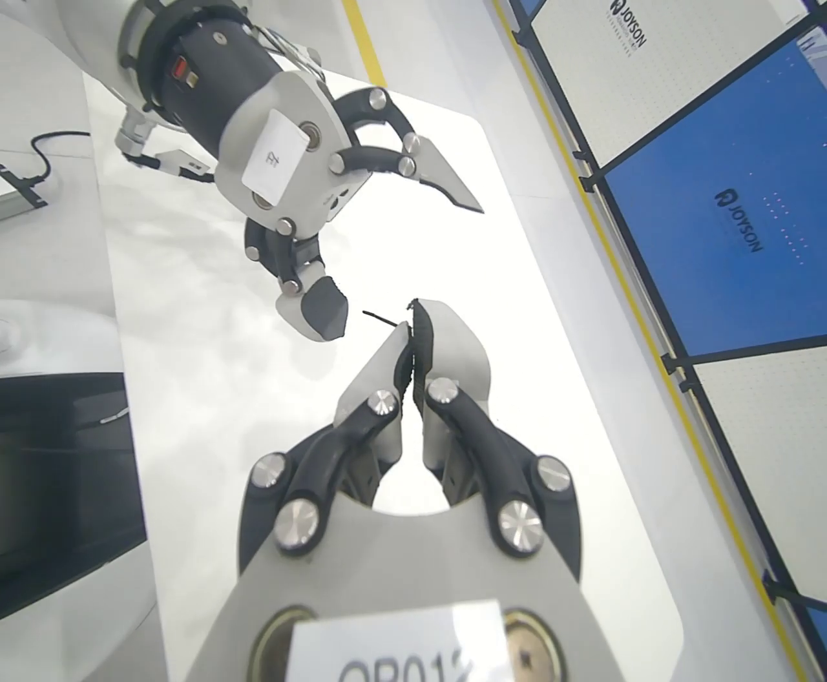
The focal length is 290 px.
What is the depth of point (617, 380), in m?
1.629
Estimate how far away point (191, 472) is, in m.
0.230
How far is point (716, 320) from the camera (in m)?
1.728
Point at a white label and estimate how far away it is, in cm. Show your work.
Pixel: (276, 155)
Endpoints: (258, 194), (292, 122)
Size in the image = √((292 - 258)² + (194 - 122)²) = 80 px
Actual size ≈ 3.8 cm
Distance = focal length × actual size / size in the image = 290 × 3.8 / 80 = 13.8 cm
